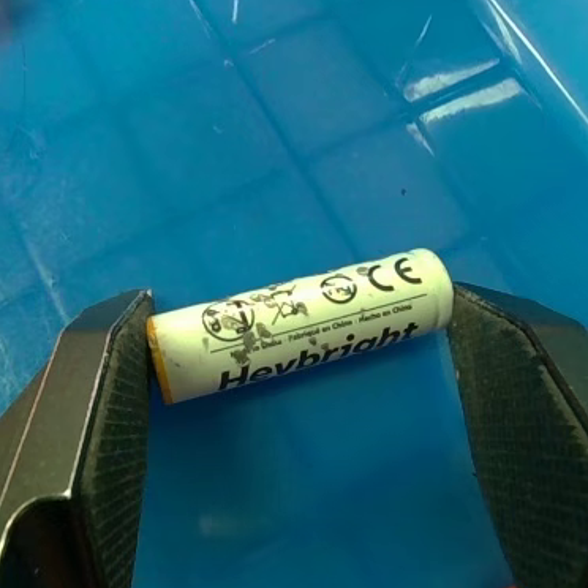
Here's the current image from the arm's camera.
### What does the battery at 297,323 measure across? (in millimetres) Reply in plain English.
I'd say 14 mm.

### Need to know how long the battery at 297,323 is before moving on. (in millimetres) Reply in plain English.
49 mm end to end.

